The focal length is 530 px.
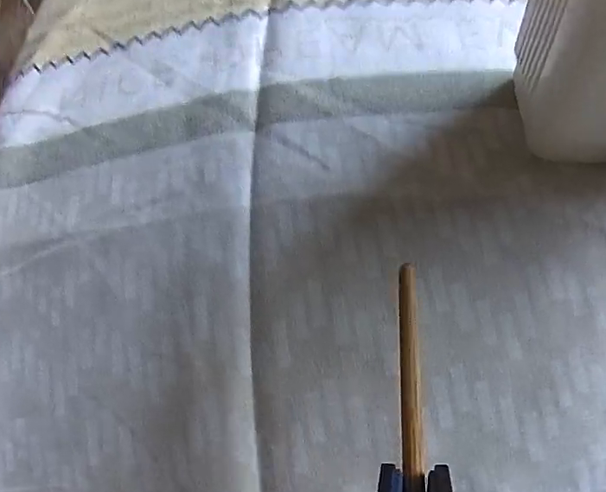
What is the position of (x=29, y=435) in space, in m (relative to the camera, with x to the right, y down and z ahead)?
(-0.108, 0.065, 0.176)

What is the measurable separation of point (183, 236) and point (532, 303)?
12.9cm

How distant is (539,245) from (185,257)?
12.9 cm

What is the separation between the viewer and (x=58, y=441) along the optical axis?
174mm

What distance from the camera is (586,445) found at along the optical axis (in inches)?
5.82

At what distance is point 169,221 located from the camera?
7.94 inches

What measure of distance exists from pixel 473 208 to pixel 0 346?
0.194 meters

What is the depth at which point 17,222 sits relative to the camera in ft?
0.704

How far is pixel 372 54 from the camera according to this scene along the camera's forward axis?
0.224 m

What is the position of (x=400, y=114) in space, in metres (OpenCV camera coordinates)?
(0.037, -0.054, 0.208)

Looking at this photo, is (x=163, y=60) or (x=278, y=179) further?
(x=163, y=60)

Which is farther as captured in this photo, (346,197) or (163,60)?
(163,60)

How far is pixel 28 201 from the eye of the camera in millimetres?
218

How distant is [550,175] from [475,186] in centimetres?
3.1

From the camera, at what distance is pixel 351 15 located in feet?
0.773

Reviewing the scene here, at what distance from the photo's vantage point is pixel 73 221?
209 mm

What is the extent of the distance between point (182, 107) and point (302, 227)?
0.271ft

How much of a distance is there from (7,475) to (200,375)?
92mm

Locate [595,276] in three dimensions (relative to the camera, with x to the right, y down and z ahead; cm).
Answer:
(10.4, 0.8, 17.1)

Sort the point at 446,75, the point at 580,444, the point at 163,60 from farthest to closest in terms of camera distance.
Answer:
the point at 163,60, the point at 446,75, the point at 580,444

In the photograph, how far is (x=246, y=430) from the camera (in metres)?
0.166

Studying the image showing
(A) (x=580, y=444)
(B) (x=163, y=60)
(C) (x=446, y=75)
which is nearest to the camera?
(A) (x=580, y=444)

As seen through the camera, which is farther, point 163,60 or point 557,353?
point 163,60
